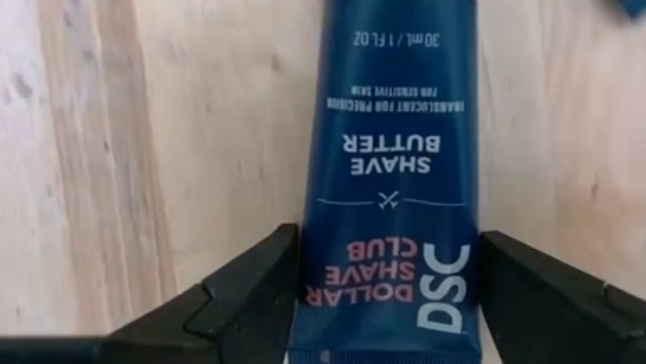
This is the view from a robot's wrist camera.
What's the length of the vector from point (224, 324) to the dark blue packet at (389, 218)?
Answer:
Roughly 0.040 m
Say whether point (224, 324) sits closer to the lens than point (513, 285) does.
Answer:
Yes
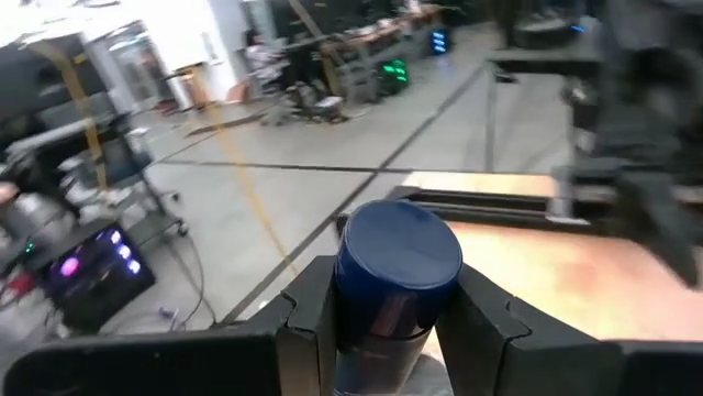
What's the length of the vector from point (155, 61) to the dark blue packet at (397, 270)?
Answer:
Roughly 6.309 m
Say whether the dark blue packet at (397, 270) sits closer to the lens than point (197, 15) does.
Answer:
Yes
